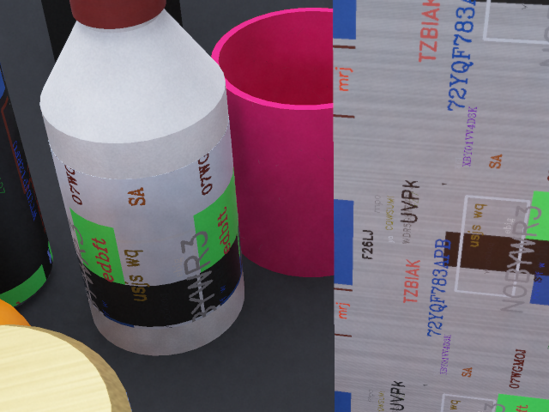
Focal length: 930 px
The z-distance from the camera to pixel <424, 95> is 0.18 metres.
In terms of distance to the camera, between pixel <298, 359> and pixel <437, 121> the larger belongs to pixel <298, 359>.
The distance from the camera to pixel <19, 251> is 0.36 metres.
The distance from the camera to pixel <298, 13> is 0.39 metres.
Relative to the camera, pixel <250, 223> sits at a depth of 0.38 metres.
The estimated distance from pixel <437, 121> to pixel <19, 251> is 0.22 metres.
